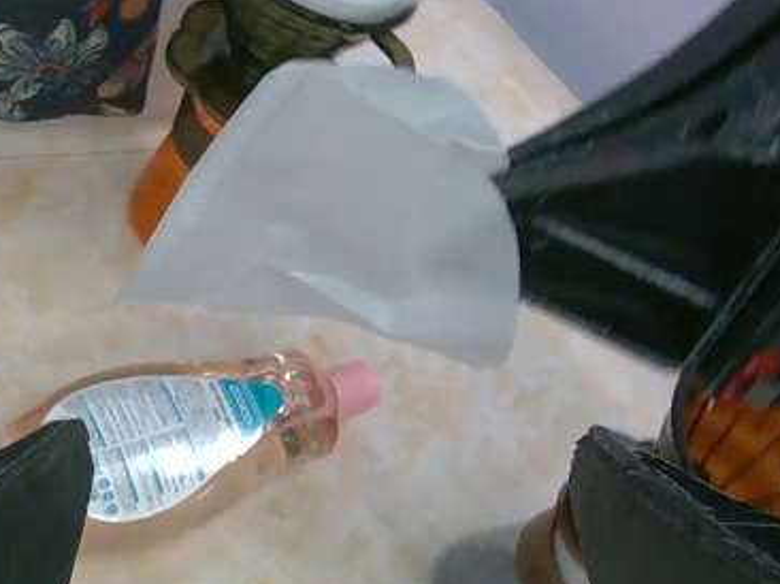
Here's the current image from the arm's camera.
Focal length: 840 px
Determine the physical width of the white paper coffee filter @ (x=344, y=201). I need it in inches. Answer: ~3.1in
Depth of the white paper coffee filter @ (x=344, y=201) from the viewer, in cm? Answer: ~19.2cm
